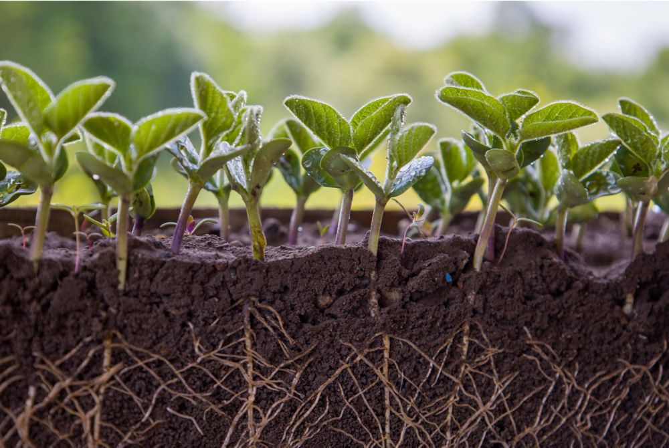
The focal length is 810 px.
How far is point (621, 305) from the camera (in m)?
0.44
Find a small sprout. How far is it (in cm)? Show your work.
Location: (506, 136)
Edges: (480, 269), (516, 90)
Span in the image = sqrt((516 - 480)**2 + (269 - 90)**2) = 183 px
Actual span ~ 9.0 cm
Depth = focal length * actual span / span in the image = 810 * 9.0 / 183 = 39.8 cm
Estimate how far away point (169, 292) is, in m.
0.38
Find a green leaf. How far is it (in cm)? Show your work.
Location: (556, 120)
Edges: (520, 128), (594, 111)
Span in the image = sqrt((594 - 520)**2 + (128 - 111)**2) = 76 px
Actual span ~ 3.7 cm
Depth = focal length * actual span / span in the image = 810 * 3.7 / 76 = 39.4 cm
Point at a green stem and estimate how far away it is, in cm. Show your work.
Location: (122, 239)
Edges: (121, 290), (123, 194)
Span in the image = sqrt((123 - 121)**2 + (290 - 194)**2) = 96 px
Actual span ~ 4.4 cm
Depth = focal length * actual span / span in the image = 810 * 4.4 / 96 = 37.1 cm
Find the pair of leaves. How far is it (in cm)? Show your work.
Location: (133, 145)
Edges: (83, 169), (200, 112)
Span in the image = sqrt((200 - 83)**2 + (169 - 112)**2) = 130 px
Actual span ~ 5.8 cm
Depth = focal length * actual span / span in the image = 810 * 5.8 / 130 = 36.1 cm
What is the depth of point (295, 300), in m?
0.40
